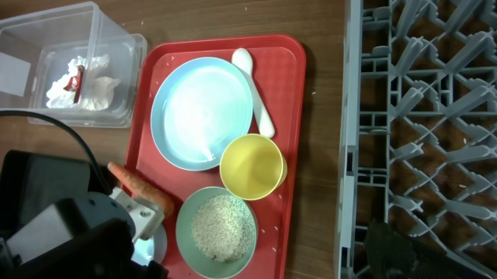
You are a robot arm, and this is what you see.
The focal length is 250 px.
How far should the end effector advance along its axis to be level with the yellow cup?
23.9 centimeters
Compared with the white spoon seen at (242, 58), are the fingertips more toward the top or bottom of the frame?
bottom
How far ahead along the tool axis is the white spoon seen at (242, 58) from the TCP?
34.2 centimeters
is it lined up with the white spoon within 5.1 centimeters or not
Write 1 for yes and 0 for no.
1
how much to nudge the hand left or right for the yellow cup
0.9 centimeters right
